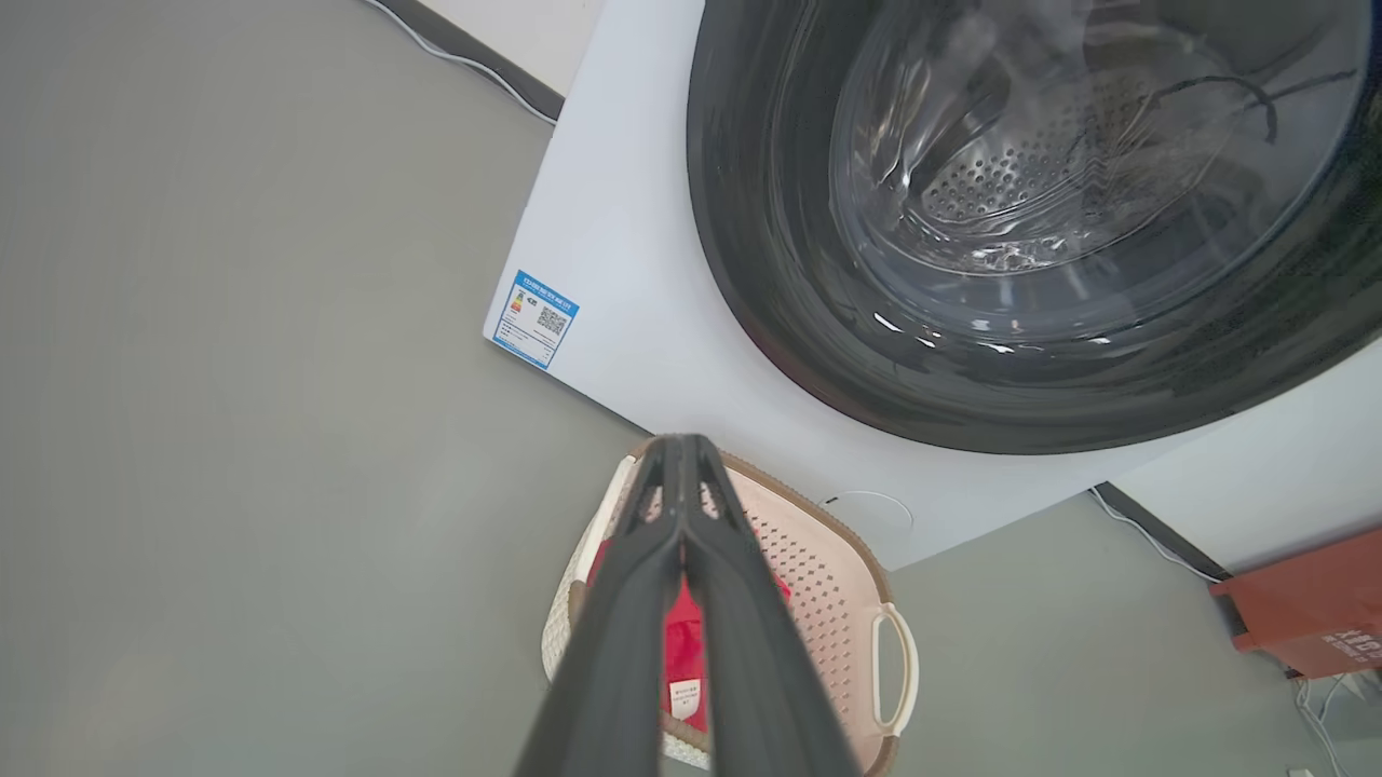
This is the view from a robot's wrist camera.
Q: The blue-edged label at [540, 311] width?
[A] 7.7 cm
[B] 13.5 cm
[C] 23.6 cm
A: [A]
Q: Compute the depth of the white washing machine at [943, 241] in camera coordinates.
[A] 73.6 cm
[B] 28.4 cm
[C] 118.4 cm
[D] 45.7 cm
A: [D]
